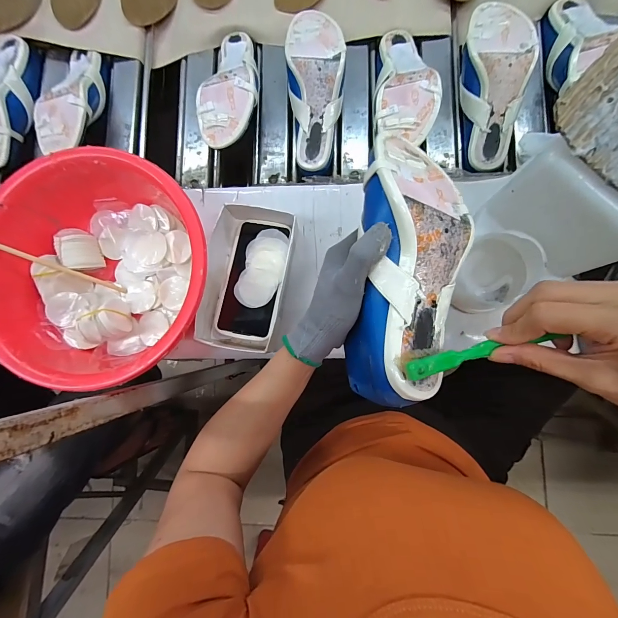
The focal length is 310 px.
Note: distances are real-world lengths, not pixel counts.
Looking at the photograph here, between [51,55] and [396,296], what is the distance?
2.503ft

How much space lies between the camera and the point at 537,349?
0.213 metres

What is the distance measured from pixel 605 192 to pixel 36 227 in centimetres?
63.8

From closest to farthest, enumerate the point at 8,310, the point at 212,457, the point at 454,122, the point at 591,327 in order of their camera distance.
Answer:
the point at 591,327, the point at 212,457, the point at 8,310, the point at 454,122

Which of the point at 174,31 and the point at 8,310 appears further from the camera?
the point at 174,31

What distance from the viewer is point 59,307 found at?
1.417 feet

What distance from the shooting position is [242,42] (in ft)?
1.694

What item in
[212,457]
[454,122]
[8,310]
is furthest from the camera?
[454,122]

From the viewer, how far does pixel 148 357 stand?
35.7cm

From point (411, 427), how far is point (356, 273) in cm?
24.8

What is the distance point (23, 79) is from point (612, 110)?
0.840 m

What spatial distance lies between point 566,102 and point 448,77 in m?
0.310

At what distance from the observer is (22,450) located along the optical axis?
25.9 cm

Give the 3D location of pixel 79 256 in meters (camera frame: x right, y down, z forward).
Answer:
(-0.318, -0.073, 0.436)

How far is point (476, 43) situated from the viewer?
44.5 cm

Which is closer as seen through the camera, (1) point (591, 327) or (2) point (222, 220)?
(1) point (591, 327)

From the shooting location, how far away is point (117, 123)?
1.797 ft

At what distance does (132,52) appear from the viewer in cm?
55.6

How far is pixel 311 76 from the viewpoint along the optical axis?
18.13 inches

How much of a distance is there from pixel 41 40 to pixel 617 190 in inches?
34.35

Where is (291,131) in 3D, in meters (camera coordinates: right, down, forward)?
(-0.028, -0.293, 0.520)

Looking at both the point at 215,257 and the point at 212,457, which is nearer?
the point at 212,457

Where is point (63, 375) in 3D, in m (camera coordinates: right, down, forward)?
(-0.291, 0.079, 0.372)
